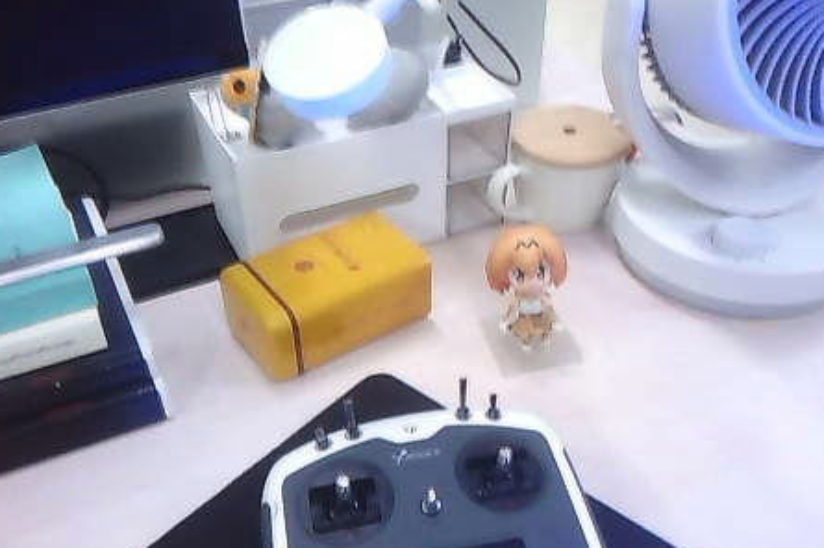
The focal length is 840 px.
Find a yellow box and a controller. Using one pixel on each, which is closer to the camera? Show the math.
Yellow box: pixel (324, 293), depth: about 58.4 cm
Controller: pixel (436, 530), depth: about 43.9 cm
Compare the depths: 43.9 < 58.4
Answer: controller
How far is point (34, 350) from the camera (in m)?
0.537
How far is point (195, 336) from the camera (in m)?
0.638
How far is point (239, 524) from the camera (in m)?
0.504
